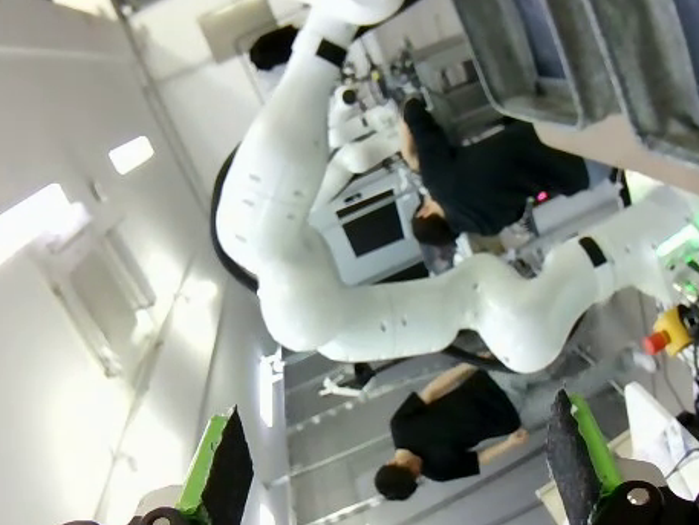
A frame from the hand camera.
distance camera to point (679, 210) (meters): 0.8
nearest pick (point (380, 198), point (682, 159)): point (682, 159)
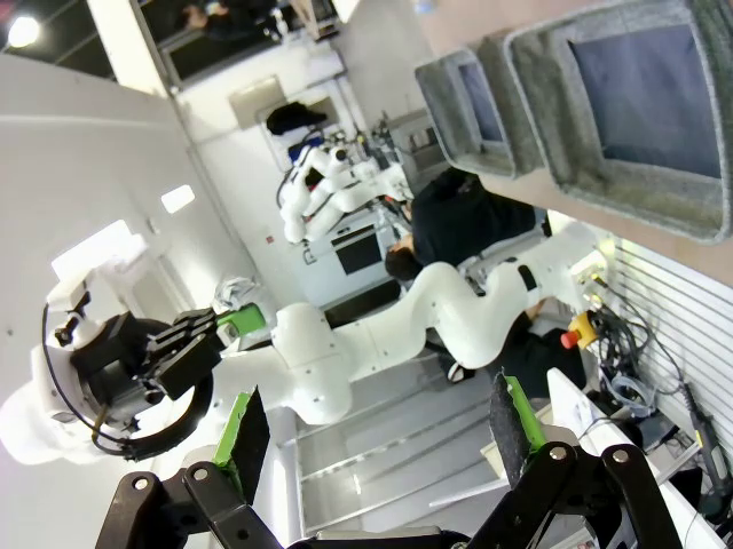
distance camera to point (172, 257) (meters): 3.6
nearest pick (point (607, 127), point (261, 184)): point (607, 127)
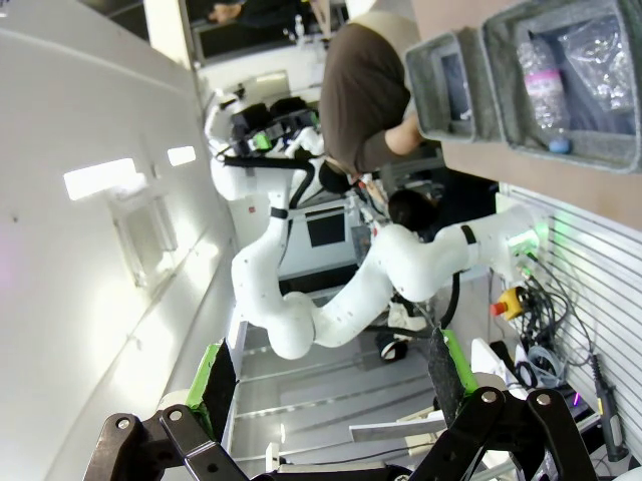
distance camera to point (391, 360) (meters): 4.5
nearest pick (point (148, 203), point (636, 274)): point (636, 274)
